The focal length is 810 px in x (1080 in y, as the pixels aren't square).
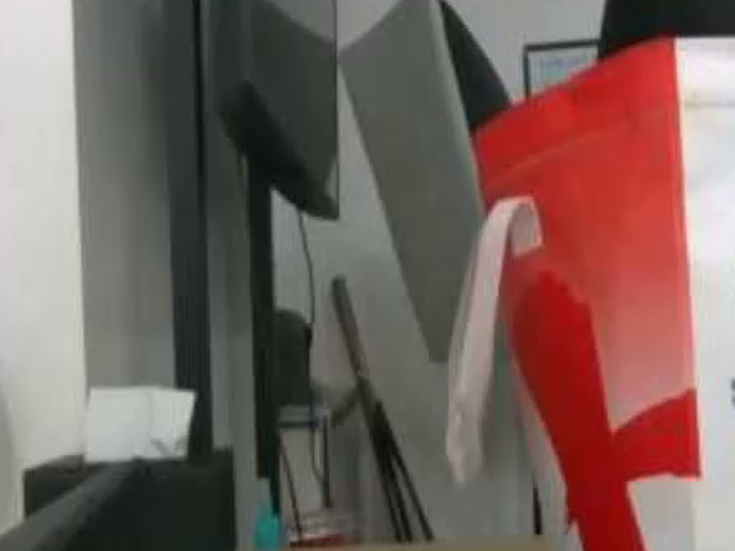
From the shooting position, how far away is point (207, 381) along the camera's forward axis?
1.012m

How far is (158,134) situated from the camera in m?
1.186

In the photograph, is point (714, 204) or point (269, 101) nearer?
point (714, 204)

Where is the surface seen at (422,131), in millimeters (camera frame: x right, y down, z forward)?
(123, -232, 1796)

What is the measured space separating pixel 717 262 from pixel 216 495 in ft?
1.963

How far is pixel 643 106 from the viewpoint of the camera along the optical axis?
0.369 meters

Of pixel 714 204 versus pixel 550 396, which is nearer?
pixel 714 204

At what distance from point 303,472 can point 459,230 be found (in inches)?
26.28

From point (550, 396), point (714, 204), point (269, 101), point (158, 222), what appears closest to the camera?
point (714, 204)

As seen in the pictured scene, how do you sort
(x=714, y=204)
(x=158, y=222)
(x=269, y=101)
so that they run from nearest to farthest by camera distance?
1. (x=714, y=204)
2. (x=269, y=101)
3. (x=158, y=222)

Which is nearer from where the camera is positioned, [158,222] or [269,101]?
[269,101]

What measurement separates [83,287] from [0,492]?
204 mm

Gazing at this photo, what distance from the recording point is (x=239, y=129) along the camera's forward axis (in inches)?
38.48

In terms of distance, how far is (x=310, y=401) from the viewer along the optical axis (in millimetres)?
2153

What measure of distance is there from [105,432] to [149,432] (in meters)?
0.050

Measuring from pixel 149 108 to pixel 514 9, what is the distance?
6.300 ft

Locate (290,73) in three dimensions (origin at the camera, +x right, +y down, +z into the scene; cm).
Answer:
(-10.2, -20.1, 112.3)

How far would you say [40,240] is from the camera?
94.6 centimetres

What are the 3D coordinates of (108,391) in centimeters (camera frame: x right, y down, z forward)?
(-28.4, 9.8, 89.7)

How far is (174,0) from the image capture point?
1.003m

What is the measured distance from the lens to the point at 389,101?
186.3 cm

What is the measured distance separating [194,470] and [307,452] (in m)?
1.326

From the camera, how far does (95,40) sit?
1007 mm
